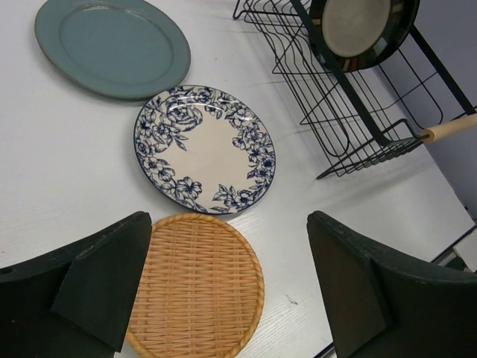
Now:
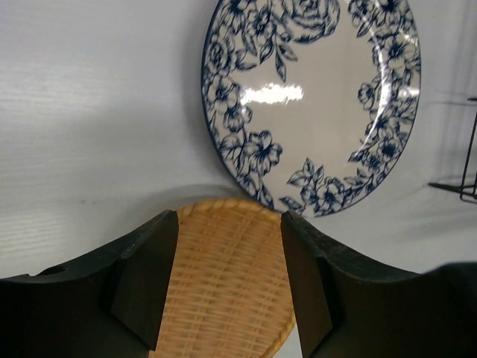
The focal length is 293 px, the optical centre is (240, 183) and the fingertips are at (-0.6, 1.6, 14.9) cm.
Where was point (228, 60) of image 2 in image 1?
[150, 149]
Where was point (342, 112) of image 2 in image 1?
[228, 155]
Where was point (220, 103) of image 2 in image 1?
[153, 169]
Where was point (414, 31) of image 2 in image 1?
[245, 106]
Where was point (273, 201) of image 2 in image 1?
[206, 209]
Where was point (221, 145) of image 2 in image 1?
[160, 187]
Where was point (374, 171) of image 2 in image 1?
[265, 177]
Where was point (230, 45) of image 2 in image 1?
[148, 143]
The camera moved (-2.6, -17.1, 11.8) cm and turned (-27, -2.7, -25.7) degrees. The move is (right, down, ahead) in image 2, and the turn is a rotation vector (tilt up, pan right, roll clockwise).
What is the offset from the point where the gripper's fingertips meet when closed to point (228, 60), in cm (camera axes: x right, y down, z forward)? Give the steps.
In image 1: (150, 149)
Lens distortion: small
Corrected for the turn = (150, 149) rotated by (27, 2.7, 25.7) degrees = (210, -50)
Disparity in y = -50 - 60 = -110 px
Pixels from centre = -50 - 183 = -233 px
Depth = (focal length * move down - pixels from centre * move ahead) / disparity = (293 * (-17.1) - (-233) * 11.8) / (-110) = (-5010.3 - (-2749.4)) / (-110) = -2260.9 / (-110) = 20.6 cm
Right of the camera = (x - centre x) * depth / focal length = (228 - 240) * 20.6 / 293 = -0.8 cm
Down from the camera = (y - centre y) * depth / focal length = (60 - 183) * 20.6 / 293 = -8.6 cm
From the fingertips = (right, down, depth) - fingertips = (-0.8, -8.6, 20.6) - (-0.6, 1.6, 14.9) = (-0.2, -10.2, 5.7) cm
Between the fingers? no
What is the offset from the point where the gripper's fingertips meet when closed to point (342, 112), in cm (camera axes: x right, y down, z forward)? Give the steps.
In image 1: (228, 155)
Lens distortion: small
Corrected for the turn = (228, 155) rotated by (27, 2.7, 25.7) degrees = (291, 2)
Disparity in y = 2 - 112 = -110 px
Pixels from centre = 2 - 183 = -181 px
Depth = (focal length * move down - pixels from centre * move ahead) / disparity = (293 * (-17.1) - (-181) * 11.8) / (-110) = (-5010.3 - (-2135.8)) / (-110) = -2874.5 / (-110) = 26.1 cm
Right of the camera = (x - centre x) * depth / focal length = (342 - 240) * 26.1 / 293 = 9.1 cm
Down from the camera = (y - centre y) * depth / focal length = (112 - 183) * 26.1 / 293 = -6.3 cm
From the fingertips = (right, down, depth) - fingertips = (9.1, -6.3, 26.1) - (-0.6, 1.6, 14.9) = (9.7, -7.9, 11.2) cm
Between the fingers? no
